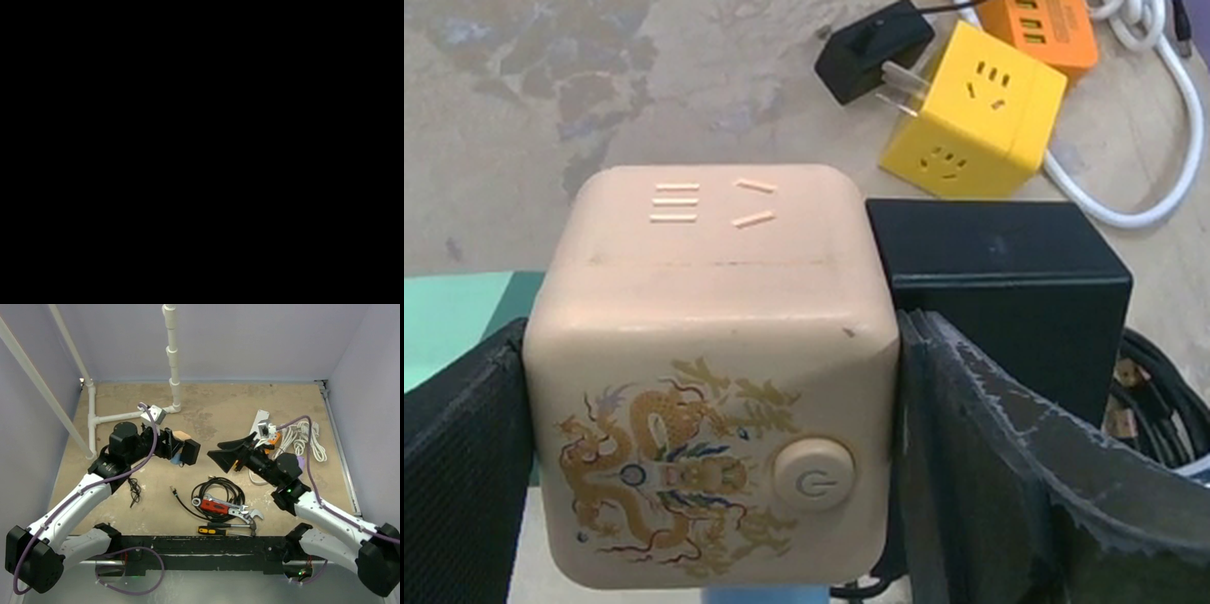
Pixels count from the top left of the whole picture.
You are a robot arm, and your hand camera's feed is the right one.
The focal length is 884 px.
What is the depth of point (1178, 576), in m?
0.056
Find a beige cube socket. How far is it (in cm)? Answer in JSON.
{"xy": [712, 369], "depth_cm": 12.8}
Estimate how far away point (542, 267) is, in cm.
37.1
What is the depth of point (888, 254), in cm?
15.6
